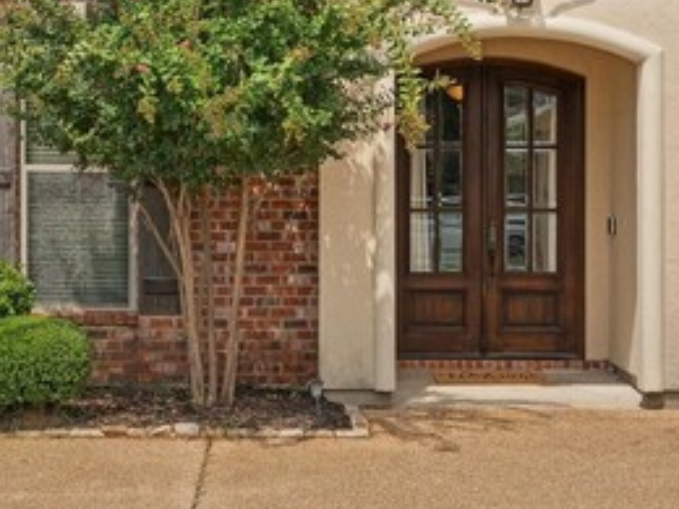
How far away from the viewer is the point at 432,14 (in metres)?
8.49

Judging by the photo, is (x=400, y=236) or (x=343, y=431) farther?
(x=400, y=236)

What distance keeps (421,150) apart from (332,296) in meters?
2.05

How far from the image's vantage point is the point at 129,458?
7687 mm

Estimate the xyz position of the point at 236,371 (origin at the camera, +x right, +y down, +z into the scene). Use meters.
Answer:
(-0.72, 0.81, 9.28)

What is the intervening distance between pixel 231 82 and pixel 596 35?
9.58 feet

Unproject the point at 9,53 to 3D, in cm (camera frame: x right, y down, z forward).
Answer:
(-204, -124, 801)

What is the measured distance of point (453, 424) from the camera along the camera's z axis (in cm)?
889

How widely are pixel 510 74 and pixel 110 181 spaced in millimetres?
3481

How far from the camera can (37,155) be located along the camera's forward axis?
372 inches

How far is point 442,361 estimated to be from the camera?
35.7 feet

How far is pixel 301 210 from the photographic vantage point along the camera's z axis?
9.52 m

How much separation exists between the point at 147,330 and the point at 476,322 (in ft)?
9.46

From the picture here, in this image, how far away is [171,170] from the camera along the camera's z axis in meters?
8.25

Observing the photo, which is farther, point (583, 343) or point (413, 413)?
point (583, 343)

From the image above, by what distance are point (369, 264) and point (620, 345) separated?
2.35 meters

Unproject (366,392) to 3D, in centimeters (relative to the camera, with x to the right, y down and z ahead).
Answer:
(18, 96, 941)

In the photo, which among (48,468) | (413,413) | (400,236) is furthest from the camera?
(400,236)

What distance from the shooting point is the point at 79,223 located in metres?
9.53

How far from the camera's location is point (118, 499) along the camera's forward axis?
22.0ft

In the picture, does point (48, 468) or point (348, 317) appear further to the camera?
point (348, 317)

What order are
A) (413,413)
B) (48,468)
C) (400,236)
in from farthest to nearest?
(400,236), (413,413), (48,468)

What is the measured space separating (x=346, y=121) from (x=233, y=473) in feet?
7.68
